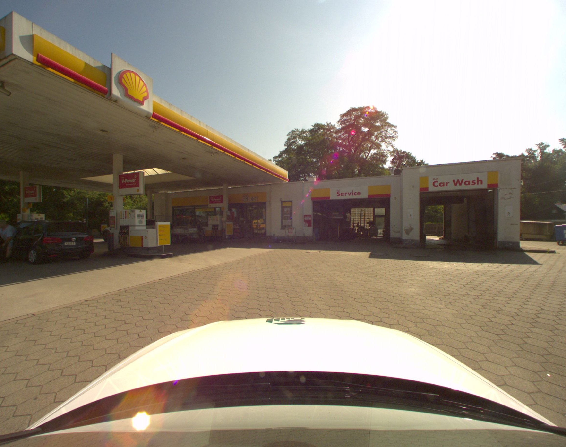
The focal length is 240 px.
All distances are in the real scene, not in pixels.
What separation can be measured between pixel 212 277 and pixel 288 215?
16894 mm

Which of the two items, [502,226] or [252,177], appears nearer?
[502,226]

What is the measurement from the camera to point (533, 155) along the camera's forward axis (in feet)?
246

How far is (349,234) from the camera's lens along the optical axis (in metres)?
24.2

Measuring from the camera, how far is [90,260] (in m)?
8.41

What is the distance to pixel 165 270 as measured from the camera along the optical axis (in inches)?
277

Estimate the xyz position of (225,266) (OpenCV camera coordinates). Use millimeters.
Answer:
(-1827, 1354, 7478)

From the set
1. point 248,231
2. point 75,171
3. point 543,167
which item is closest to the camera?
point 75,171

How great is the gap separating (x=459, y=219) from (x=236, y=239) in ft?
60.6

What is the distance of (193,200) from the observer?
22268 mm

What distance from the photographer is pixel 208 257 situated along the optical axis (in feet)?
31.3

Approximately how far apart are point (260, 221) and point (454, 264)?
1819cm

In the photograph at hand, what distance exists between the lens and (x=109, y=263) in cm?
798

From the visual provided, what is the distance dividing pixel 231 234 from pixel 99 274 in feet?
43.8

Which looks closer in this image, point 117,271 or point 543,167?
point 117,271

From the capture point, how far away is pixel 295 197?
18.0 metres

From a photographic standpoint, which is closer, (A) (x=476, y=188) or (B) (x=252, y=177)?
(A) (x=476, y=188)

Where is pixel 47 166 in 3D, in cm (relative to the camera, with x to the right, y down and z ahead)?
(-1418, -335, 1419)

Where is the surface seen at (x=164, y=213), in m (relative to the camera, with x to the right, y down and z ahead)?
(-11.82, -0.96, 23.39)

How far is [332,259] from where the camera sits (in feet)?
27.9

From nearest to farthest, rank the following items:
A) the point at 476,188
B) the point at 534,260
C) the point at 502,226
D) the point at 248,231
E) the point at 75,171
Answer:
the point at 534,260
the point at 502,226
the point at 476,188
the point at 75,171
the point at 248,231

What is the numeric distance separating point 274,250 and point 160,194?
17764 millimetres

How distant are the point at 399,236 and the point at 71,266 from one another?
16583 mm
